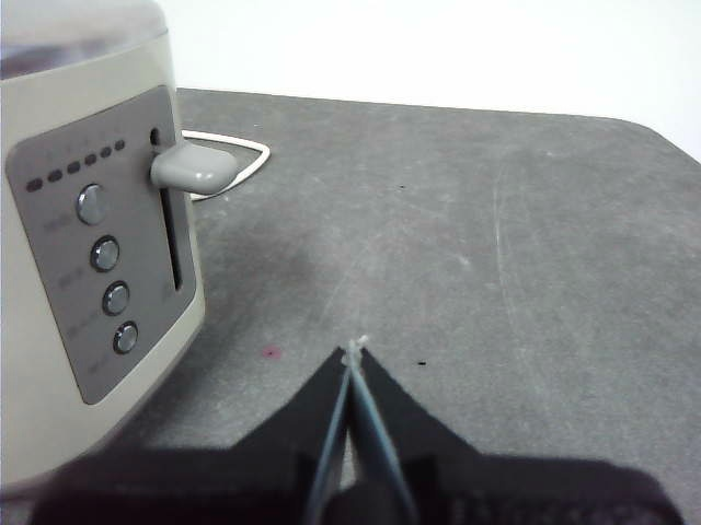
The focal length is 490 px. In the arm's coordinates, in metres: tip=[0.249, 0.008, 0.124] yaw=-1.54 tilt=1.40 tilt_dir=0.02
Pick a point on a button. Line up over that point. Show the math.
Button: at (91, 207)
Where the gripper would land: below the image
Error right in the image ≈ -0.094 m
Error up in the image ≈ 0.056 m
Image right, in the arm's axes = (cos(yaw), sin(yaw)) = (cos(-1.54), sin(-1.54)) = (0.031, -1.000)
Image up, in the arm's axes = (-sin(yaw), cos(yaw)) = (1.000, 0.031)
Move = error right · image right + error up · image up = -0.094 · (0.031, -1.000) + 0.056 · (1.000, 0.031) = (0.053, 0.096) m
Target = tip + move = (0.249, 0.008) + (0.053, 0.096) = (0.302, 0.104) m
Length of the move = √(0.053² + 0.096²) = 0.110 m
Lined up before moving (within 0.02 m)? 0.110 ≥ 0.02, so no
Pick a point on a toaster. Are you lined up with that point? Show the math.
Toaster: at (103, 300)
Where the gripper would land: below the image
Error right in the image ≈ -0.094 m
Error up in the image ≈ 0.051 m
Image right, in the arm's axes = (cos(yaw), sin(yaw)) = (cos(-1.54), sin(-1.54)) = (0.031, -1.000)
Image up, in the arm's axes = (-sin(yaw), cos(yaw)) = (1.000, 0.031)
Move = error right · image right + error up · image up = -0.094 · (0.031, -1.000) + 0.051 · (1.000, 0.031) = (0.048, 0.096) m
Target = tip + move = (0.249, 0.008) + (0.048, 0.096) = (0.297, 0.104) m
Length of the move = √(0.048² + 0.096²) = 0.107 m
Lined up (within 0.02 m)? 0.107 ≥ 0.02, so no
